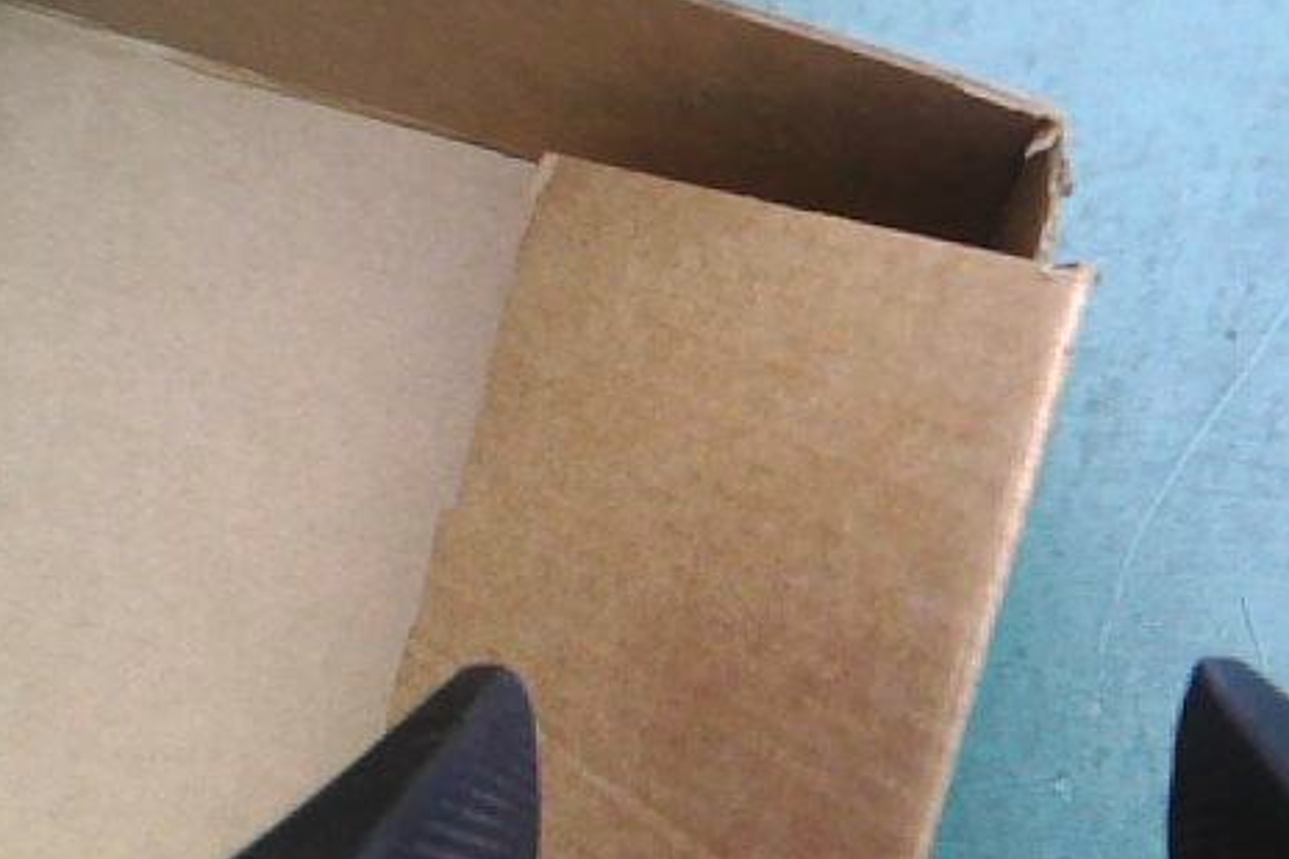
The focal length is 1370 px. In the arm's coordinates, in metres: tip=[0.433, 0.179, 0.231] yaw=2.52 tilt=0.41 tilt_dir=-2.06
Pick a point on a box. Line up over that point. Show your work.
Box: pixel (445, 296)
Going straight down, the gripper lands at: (854, 693)
Offset right in the image ≈ -0.085 m
Offset up in the image ≈ 0.056 m
Image right, in the arm's axes = (cos(yaw), sin(yaw)) = (cos(2.52), sin(2.52)) = (-0.813, 0.582)
Image up, in the arm's axes = (-sin(yaw), cos(yaw)) = (-0.582, -0.813)
Move = offset right · image right + offset up · image up = -0.085 · (-0.813, 0.582) + 0.056 · (-0.582, -0.813) = (0.037, -0.095) m
New position = tip + move = (0.433, 0.179) + (0.037, -0.095) = (0.470, 0.084) m
Length of the move = √(0.037² + (-0.095)²) = 0.102 m
Lined up already (within 0.02 m)? 0.102 ≥ 0.02, so no
